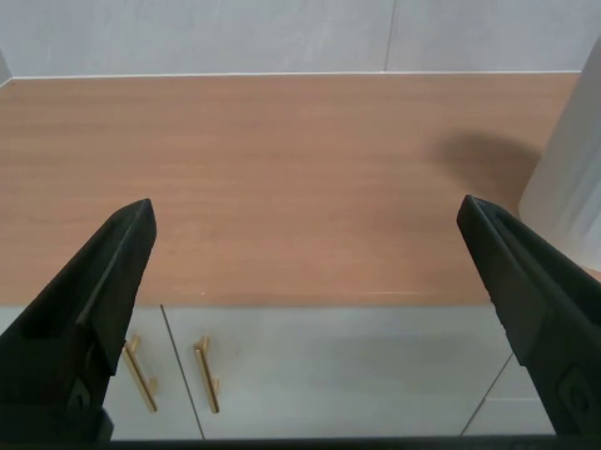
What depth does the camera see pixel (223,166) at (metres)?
0.566 metres

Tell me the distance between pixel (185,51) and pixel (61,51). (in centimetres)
24.8 centimetres

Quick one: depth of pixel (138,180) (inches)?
21.0 inches

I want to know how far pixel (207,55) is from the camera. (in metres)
0.810 metres

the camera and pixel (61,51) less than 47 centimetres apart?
no

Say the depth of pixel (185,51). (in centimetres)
80.3 centimetres

